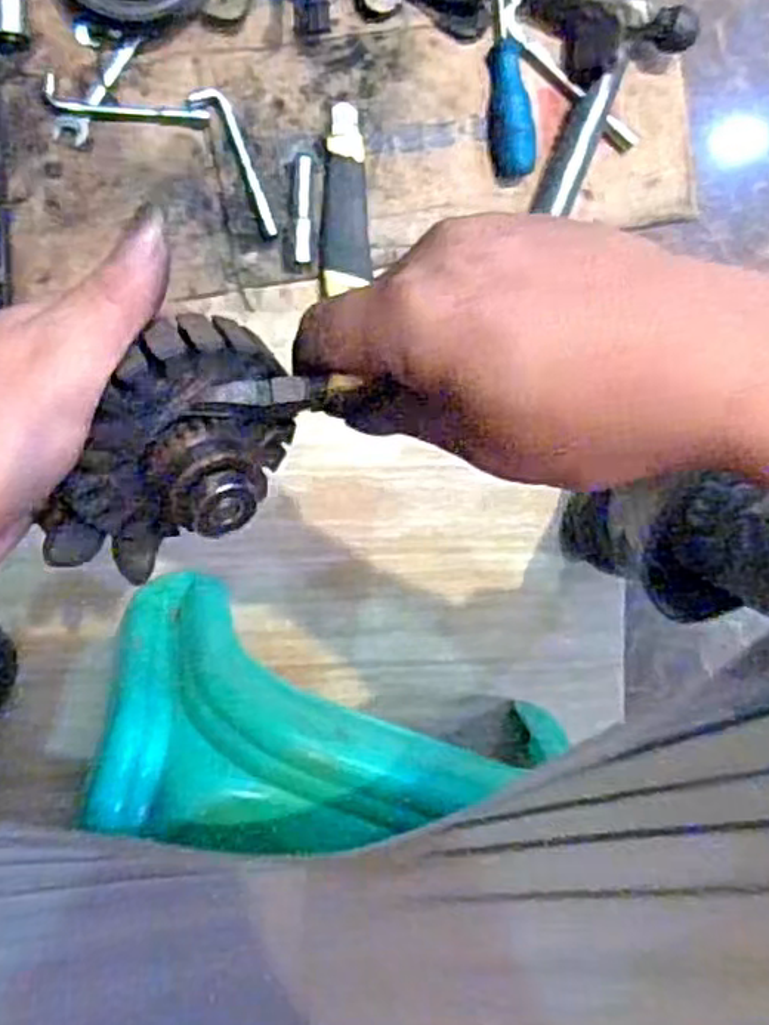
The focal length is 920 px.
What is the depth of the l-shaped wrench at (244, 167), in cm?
68.1
